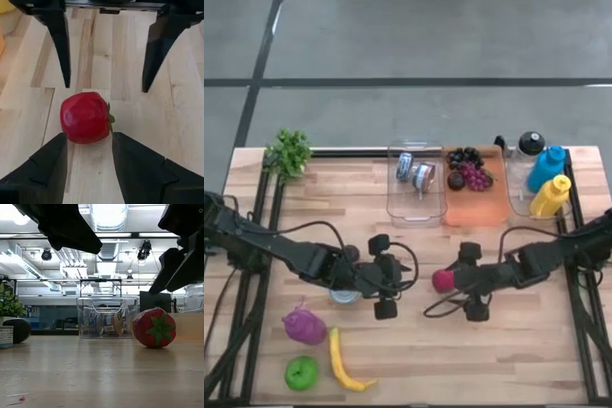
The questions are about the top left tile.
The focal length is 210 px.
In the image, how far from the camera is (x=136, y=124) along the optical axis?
29.3 cm

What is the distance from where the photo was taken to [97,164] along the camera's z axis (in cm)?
26.0

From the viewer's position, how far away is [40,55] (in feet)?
1.22

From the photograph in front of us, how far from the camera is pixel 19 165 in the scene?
0.26m

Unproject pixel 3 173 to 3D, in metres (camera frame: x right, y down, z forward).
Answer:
(-0.125, 0.091, 0.250)

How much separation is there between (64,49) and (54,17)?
0.100 ft

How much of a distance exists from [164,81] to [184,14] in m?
0.16

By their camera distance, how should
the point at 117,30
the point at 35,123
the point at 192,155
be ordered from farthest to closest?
1. the point at 117,30
2. the point at 35,123
3. the point at 192,155

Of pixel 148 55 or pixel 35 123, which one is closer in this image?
pixel 148 55

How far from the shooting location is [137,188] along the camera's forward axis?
0.08 m

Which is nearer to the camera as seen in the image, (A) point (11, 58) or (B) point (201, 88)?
(B) point (201, 88)

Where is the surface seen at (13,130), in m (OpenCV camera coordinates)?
(-0.127, 0.041, 0.285)

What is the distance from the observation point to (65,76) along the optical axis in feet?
0.68

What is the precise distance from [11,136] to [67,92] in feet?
0.35

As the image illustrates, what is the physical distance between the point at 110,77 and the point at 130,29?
12.8 centimetres

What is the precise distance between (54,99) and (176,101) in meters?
0.18

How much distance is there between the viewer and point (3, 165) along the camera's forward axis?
0.26m

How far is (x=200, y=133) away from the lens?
286 millimetres

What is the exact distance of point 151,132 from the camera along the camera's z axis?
0.940 ft

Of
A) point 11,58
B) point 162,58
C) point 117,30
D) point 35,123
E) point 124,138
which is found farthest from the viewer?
point 117,30

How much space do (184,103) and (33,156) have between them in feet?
0.91

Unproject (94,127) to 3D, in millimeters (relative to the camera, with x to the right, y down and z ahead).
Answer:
(-9, 28, 234)
